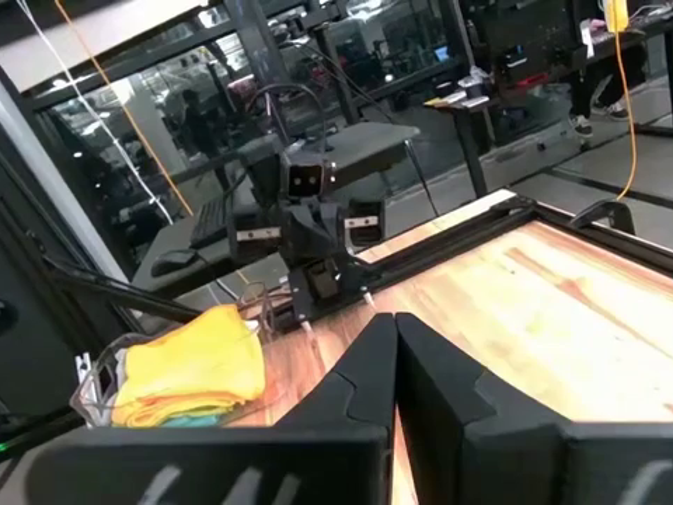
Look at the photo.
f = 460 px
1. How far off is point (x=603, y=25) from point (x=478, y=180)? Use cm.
approx. 105 centimeters
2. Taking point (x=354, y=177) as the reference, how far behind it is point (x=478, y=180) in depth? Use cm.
approx. 180 centimeters
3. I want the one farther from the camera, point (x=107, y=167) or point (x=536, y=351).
point (x=107, y=167)
